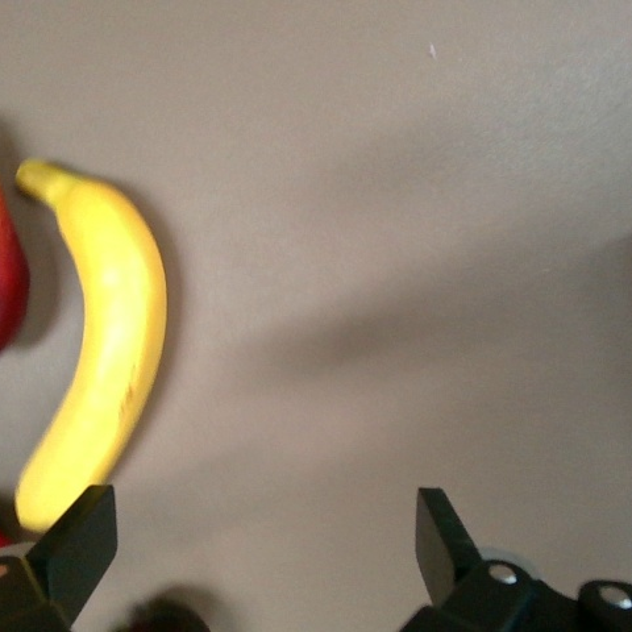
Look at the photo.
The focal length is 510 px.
**Sideways direction to move the gripper away from the banana?**
Right.

**Can you tell me whether the gripper should move up or down in the image to get away from the banana?**
Down.

